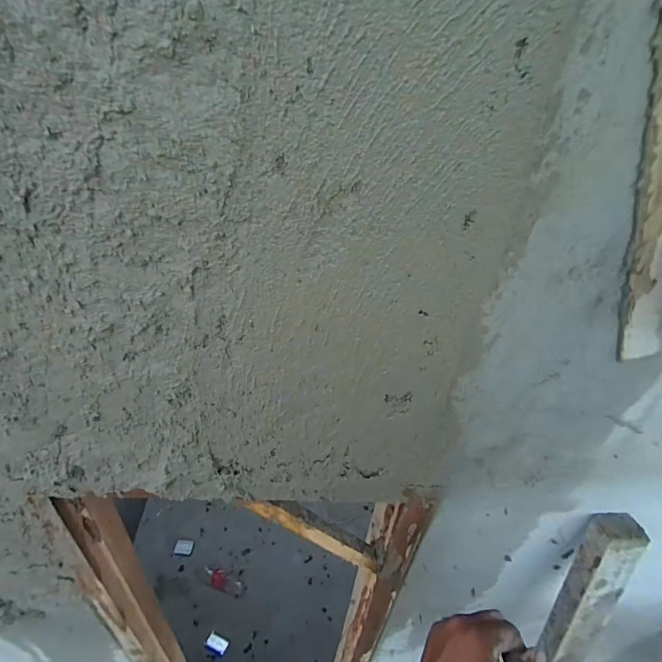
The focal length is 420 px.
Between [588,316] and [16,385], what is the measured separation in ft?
1.881

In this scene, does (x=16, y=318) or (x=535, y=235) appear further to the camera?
(x=16, y=318)

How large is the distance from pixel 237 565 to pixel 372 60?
8.449 feet

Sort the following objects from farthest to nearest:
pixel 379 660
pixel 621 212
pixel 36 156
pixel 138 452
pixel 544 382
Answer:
pixel 379 660 → pixel 138 452 → pixel 544 382 → pixel 621 212 → pixel 36 156

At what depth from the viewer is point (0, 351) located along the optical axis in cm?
40.2

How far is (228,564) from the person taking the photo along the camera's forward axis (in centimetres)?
231.2

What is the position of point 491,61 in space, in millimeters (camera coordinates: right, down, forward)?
(103, -173, 270)

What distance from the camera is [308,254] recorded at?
35.2 cm

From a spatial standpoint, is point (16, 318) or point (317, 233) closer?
point (317, 233)

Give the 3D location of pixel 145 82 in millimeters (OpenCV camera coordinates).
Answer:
(-119, -160, 270)

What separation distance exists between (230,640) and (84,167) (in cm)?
242.5

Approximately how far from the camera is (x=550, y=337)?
1.350ft

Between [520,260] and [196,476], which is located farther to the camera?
[196,476]

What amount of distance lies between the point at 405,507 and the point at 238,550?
6.974 feet

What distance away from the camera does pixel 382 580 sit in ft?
2.488

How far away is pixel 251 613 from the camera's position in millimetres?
2164

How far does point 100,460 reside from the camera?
51.6 cm

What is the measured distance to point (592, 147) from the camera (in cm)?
30.4

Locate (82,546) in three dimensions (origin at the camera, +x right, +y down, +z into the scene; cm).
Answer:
(-39.6, 34.3, 67.2)

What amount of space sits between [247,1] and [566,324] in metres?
0.366

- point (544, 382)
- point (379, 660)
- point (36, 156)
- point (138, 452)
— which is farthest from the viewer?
point (379, 660)

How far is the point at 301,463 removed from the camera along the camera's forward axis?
53.0cm

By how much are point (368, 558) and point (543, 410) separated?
1.397 feet
